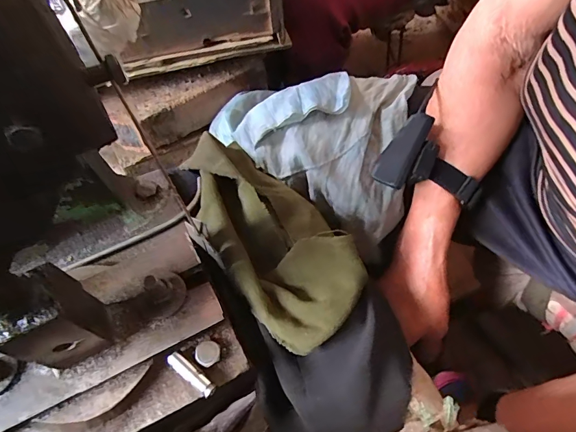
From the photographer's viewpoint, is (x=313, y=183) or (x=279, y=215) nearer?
(x=279, y=215)

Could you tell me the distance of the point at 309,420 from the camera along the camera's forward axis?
1.027 ft

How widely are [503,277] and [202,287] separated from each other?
377 mm

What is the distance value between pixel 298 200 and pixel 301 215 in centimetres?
1.8

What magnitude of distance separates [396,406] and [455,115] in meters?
0.254

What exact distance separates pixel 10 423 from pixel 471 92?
0.442 m

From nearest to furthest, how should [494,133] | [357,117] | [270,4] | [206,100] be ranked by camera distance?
[494,133] → [357,117] → [270,4] → [206,100]

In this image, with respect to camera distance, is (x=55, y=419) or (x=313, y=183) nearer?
(x=55, y=419)

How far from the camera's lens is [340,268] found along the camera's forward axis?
1.042ft

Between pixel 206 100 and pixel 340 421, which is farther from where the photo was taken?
pixel 206 100

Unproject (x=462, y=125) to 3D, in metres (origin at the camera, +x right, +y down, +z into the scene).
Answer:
(0.159, -0.082, 0.355)

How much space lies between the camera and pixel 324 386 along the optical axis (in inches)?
11.96

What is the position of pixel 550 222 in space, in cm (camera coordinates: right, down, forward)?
(22.9, 0.6, 34.1)

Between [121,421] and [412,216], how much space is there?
11.74 inches

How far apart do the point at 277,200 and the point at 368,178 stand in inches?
3.64

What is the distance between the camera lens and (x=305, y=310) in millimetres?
310

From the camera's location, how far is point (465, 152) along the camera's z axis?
357 mm

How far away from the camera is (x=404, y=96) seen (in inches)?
15.87

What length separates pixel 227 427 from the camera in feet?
1.530

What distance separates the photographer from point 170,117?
1.628 ft

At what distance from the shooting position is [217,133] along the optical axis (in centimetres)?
49.6

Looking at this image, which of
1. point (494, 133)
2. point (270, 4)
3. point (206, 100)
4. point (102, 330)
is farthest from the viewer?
point (206, 100)

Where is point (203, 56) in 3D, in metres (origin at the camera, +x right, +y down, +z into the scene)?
(-0.103, -0.195, 0.475)
